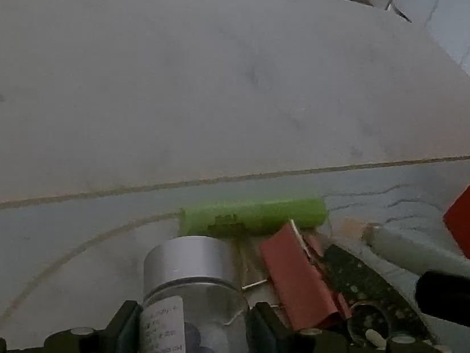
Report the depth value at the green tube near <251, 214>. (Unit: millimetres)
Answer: From where the picture was taken, the green tube near <251, 214> is about 210 mm away.
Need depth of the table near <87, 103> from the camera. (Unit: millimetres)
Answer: From where the picture was taken, the table near <87, 103> is about 243 mm away.
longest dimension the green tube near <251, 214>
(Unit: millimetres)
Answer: At its longest, the green tube near <251, 214> measures roughly 77 mm.
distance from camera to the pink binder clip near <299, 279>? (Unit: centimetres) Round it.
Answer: Along the camera's viewing axis, the pink binder clip near <299, 279> is 19 cm out.
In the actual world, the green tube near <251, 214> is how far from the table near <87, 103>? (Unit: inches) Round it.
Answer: The direct distance between the green tube near <251, 214> and the table near <87, 103> works out to 5 in.
